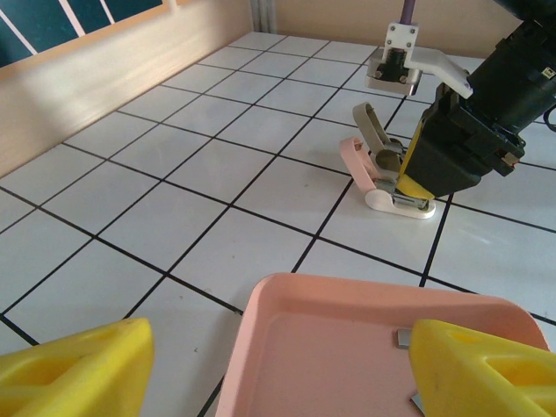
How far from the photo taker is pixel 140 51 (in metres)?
0.565

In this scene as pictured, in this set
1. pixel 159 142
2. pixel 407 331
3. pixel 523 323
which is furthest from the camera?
pixel 159 142

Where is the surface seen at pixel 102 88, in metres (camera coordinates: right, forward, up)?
(-0.269, 0.527, 0.184)

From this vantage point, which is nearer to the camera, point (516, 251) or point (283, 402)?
point (283, 402)

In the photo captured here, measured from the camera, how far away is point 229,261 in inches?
12.45

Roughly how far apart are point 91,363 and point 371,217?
1.002ft

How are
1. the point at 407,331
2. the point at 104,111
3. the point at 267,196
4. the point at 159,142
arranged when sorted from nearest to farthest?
the point at 407,331, the point at 267,196, the point at 159,142, the point at 104,111

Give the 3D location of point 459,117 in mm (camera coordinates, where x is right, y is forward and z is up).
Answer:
(131, 249, 66)

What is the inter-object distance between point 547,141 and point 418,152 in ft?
0.800

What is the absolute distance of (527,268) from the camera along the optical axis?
11.34 inches

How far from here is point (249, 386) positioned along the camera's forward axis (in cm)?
23.2

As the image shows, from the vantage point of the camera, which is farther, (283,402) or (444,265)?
(444,265)

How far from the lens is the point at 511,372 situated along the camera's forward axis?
0.071 meters

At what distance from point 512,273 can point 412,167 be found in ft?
0.393

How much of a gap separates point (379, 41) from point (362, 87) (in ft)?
0.811

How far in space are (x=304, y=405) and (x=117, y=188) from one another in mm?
314

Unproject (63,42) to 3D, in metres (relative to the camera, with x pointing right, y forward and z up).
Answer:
(-0.288, 0.461, 0.223)

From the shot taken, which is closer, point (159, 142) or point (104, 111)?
point (159, 142)

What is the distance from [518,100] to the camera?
23.6cm

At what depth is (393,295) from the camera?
0.782 feet

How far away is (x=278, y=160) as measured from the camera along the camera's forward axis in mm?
423

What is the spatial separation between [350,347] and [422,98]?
40.0 centimetres

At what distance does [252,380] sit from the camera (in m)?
0.235
